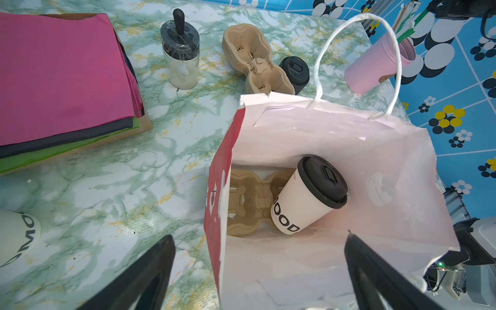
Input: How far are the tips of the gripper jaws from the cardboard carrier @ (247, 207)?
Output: 266 mm
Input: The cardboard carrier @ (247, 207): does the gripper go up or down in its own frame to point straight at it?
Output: down
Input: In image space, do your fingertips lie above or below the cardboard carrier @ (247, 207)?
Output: below
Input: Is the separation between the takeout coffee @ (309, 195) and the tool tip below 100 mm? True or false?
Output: false
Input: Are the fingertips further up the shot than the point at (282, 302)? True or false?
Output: true
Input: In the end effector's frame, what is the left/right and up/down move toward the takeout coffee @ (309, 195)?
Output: right by 74 mm, down by 85 mm
